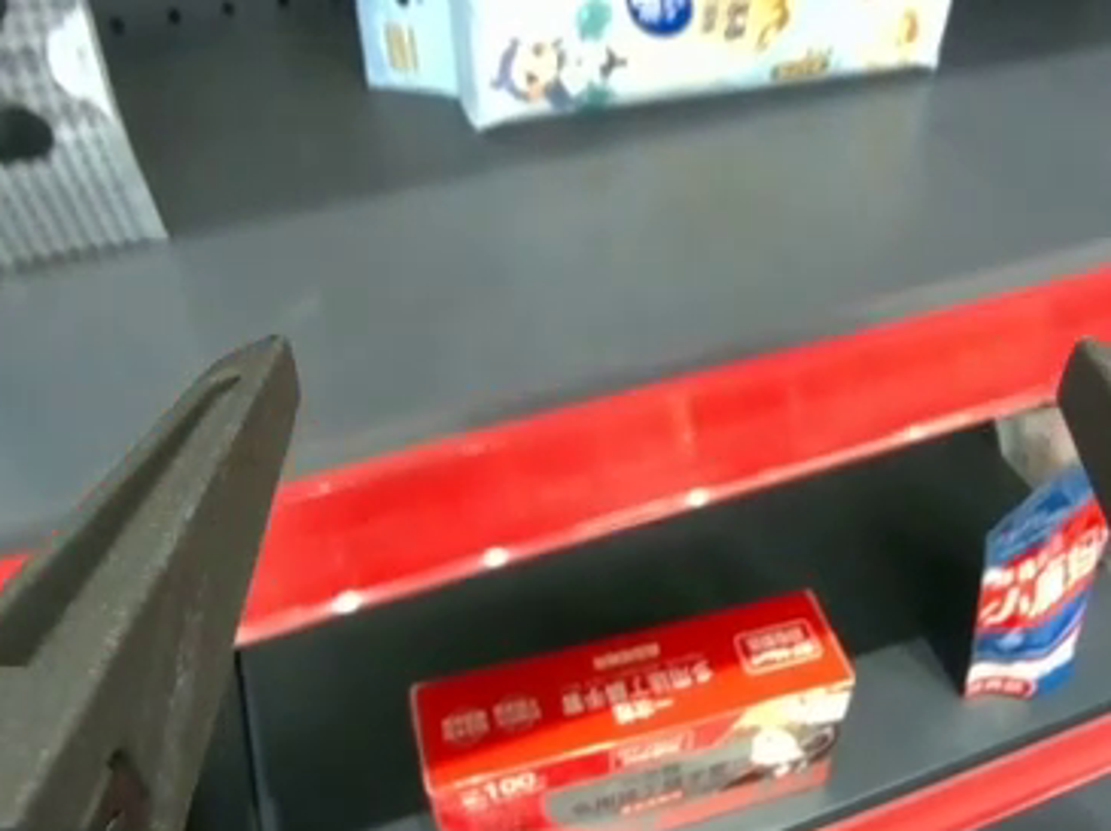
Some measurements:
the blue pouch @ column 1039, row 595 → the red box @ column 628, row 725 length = 27.9 cm.
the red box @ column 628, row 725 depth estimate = 52.9 cm.
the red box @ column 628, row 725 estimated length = 23.6 cm.
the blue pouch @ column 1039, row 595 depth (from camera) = 61.9 cm.
